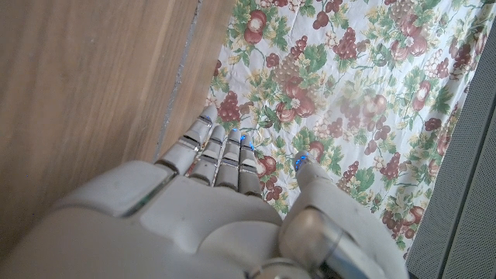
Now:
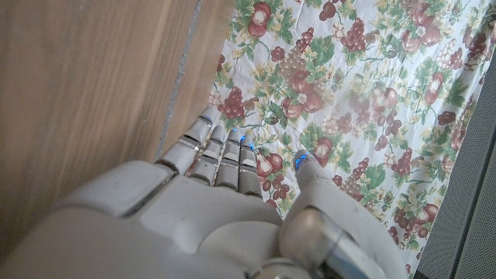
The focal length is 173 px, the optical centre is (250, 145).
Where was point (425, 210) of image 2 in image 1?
[412, 212]
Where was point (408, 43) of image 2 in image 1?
[397, 53]
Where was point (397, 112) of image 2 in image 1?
[386, 118]
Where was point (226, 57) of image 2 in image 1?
[223, 63]
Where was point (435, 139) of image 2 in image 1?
[421, 145]
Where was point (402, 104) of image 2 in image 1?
[391, 110]
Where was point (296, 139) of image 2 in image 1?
[289, 142]
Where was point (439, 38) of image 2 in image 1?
[426, 48]
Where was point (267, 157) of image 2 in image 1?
[261, 159]
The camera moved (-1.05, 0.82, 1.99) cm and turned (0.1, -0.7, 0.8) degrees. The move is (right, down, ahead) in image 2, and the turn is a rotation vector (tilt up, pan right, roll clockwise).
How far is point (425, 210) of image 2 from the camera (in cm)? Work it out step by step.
Match in image 1: (412, 212)
Lens distortion: small, but non-square pixels can throw off triangulation
Depth by eye ≈ 61.3 cm
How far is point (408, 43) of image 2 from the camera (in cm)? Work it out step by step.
Match in image 1: (397, 53)
Lens distortion: small, but non-square pixels can throw off triangulation
Depth by eye ≈ 54.9 cm
